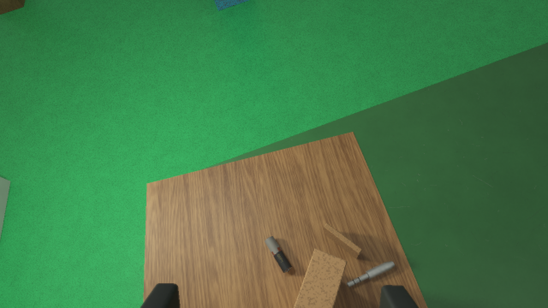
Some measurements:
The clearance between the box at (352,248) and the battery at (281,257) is 2.5 inches.
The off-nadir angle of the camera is 30°.
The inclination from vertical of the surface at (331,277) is 90°.
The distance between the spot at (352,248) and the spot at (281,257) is 3.8 inches.
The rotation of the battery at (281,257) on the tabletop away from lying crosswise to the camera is 58°.
